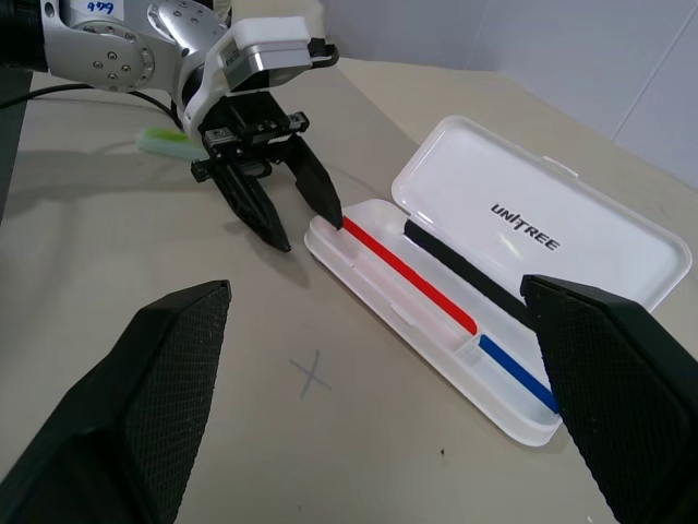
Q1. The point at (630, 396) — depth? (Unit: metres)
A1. 0.065

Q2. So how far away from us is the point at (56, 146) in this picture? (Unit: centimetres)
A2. 35.0

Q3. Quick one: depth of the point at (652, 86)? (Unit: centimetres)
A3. 61.4

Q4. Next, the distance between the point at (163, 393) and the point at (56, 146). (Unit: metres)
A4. 0.371

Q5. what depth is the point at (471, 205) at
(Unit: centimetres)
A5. 32.8

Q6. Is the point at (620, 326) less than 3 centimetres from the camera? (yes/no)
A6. No

